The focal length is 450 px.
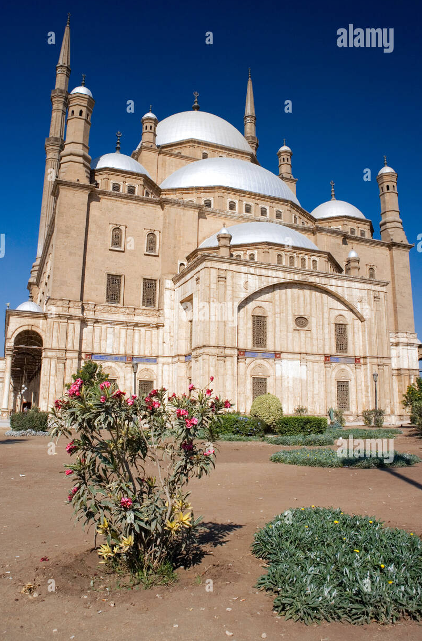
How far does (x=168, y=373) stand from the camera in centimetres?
2954

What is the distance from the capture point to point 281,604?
408 cm

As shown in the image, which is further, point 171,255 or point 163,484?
point 171,255

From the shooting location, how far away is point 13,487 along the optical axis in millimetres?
9565

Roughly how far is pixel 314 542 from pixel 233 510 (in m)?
2.83

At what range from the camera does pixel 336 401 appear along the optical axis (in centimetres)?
2831

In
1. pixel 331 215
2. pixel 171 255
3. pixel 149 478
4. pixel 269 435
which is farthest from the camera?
pixel 331 215

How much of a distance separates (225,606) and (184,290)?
83.9 feet

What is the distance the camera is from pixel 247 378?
86.0ft

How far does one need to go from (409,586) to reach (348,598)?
2.07ft

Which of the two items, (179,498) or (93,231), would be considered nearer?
(179,498)

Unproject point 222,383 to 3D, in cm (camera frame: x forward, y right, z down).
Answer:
(2478, 66, 349)

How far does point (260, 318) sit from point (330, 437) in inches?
402

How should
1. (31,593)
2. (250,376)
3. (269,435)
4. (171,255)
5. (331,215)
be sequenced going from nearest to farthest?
(31,593) < (269,435) < (250,376) < (171,255) < (331,215)

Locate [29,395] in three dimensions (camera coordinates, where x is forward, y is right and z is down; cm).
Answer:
(4225, -1719, 712)

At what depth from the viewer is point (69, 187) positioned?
29.9m

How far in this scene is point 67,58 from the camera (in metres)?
43.3

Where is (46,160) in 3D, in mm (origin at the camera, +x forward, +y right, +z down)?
(44050, -15950, -15476)

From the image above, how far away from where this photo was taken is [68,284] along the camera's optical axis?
28561mm

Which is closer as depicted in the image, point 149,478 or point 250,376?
point 149,478

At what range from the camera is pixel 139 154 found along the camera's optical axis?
4109cm

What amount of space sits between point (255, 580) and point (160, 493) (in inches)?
54.9

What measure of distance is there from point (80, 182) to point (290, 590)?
30.2m
